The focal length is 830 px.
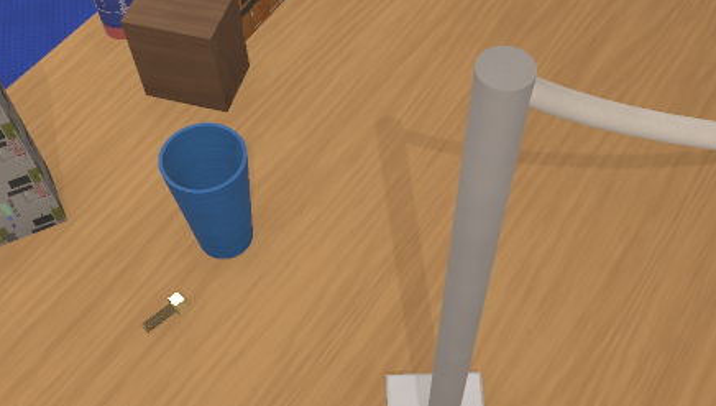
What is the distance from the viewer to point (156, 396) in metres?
0.62

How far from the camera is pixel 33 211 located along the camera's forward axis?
689mm

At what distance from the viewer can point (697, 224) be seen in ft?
2.30

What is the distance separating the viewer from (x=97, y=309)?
665 mm

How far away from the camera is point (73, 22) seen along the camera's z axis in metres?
1.85
